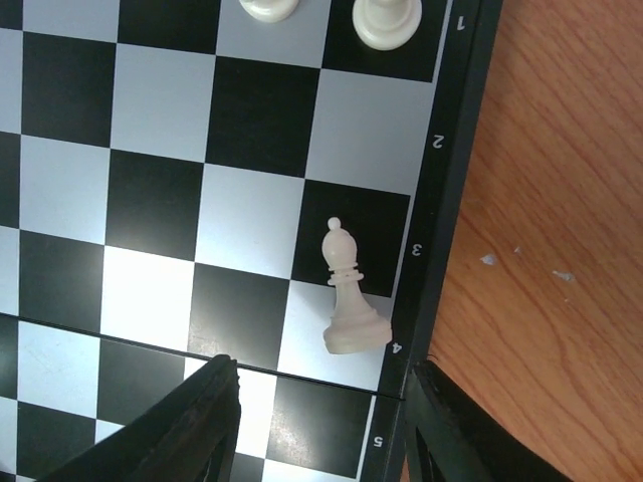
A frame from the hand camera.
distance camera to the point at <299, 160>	11.7 cm.
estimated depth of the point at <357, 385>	12.6 cm.
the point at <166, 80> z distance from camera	11.8 cm.
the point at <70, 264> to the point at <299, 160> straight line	8.6 cm.
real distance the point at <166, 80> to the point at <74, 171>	4.3 cm.
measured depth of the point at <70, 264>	13.2 cm.
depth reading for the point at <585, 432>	13.5 cm.
